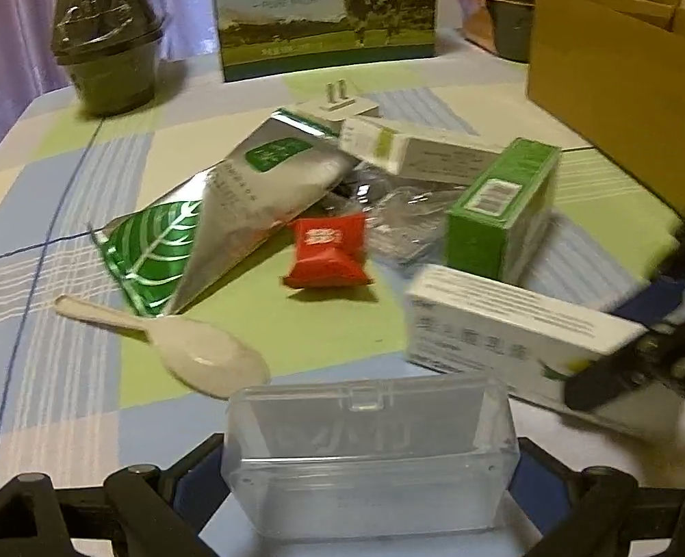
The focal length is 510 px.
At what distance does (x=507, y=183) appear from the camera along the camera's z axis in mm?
248

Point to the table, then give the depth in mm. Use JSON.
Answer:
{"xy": [60, 324], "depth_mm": 265}

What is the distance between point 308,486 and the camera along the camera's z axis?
0.131 metres

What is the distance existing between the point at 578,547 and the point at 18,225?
1.397ft

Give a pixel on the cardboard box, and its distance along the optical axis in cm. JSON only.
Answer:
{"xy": [662, 84], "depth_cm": 30.4}

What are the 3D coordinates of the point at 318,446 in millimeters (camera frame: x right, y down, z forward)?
(-7, 44, 129)

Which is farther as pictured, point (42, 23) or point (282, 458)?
point (42, 23)

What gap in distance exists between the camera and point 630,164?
1.209ft

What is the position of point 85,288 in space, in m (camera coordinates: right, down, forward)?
(-0.159, 0.004, 0.288)

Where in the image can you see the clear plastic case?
[371,457]

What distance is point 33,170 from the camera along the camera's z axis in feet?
1.414

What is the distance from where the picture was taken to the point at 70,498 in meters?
0.086

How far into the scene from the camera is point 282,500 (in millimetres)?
136

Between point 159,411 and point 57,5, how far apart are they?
47.4cm

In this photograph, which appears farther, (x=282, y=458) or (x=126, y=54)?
(x=126, y=54)

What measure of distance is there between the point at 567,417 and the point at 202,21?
147.8 cm

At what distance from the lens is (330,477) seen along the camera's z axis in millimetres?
127

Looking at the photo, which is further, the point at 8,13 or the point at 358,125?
the point at 8,13

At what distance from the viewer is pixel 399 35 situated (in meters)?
0.584

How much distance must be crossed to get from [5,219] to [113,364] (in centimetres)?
23.1
